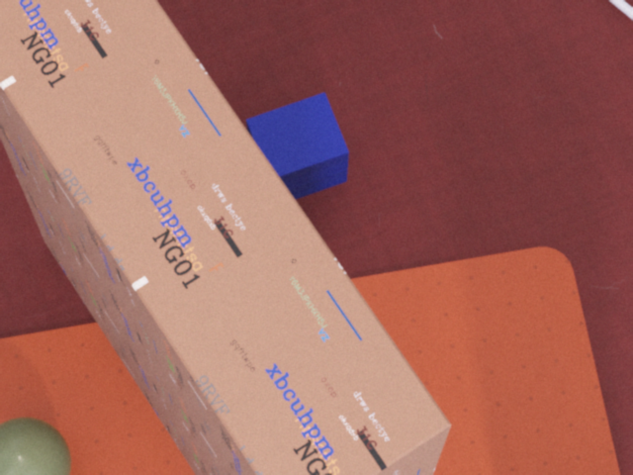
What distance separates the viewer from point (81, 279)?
2.531 ft

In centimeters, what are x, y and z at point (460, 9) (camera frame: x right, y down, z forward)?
(6.8, -10.8, 89.8)

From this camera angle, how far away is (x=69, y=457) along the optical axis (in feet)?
2.642

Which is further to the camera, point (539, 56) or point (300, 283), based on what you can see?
point (539, 56)

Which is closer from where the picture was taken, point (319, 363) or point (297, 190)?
point (319, 363)

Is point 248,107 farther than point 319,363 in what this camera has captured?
Yes

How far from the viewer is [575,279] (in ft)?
2.806

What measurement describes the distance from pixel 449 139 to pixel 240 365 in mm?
337

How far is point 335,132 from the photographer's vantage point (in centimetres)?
83.6

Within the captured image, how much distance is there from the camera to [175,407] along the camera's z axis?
699mm

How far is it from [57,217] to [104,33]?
0.377ft

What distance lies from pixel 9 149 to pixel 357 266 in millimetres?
199

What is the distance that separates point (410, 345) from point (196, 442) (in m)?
0.166

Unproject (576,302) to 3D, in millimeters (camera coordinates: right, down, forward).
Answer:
(117, 29, 852)

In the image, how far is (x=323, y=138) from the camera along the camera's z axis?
2.741 feet

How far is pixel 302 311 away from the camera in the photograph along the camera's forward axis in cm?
56.8

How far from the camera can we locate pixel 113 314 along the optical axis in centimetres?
71.8

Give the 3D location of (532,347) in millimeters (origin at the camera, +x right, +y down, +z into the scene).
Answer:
(97, 49, 845)

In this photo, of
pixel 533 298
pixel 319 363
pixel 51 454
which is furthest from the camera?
pixel 533 298

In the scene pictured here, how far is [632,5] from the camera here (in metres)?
0.899

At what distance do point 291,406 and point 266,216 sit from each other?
60 millimetres

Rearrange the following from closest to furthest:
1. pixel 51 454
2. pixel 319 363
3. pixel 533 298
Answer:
pixel 319 363 < pixel 51 454 < pixel 533 298

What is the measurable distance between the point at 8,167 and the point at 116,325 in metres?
0.162
